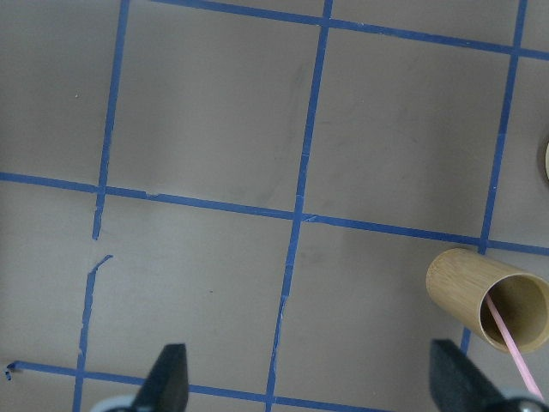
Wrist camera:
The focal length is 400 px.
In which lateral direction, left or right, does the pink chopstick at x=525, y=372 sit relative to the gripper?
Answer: right
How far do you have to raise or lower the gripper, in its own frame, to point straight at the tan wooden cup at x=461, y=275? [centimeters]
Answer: 4.6 down
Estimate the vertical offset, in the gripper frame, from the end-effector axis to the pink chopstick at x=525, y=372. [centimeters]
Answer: 11.5 down
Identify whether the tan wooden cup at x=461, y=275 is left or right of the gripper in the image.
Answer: right
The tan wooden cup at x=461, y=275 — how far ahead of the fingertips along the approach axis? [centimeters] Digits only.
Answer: 26.7
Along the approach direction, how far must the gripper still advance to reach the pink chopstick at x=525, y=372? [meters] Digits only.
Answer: 0.187
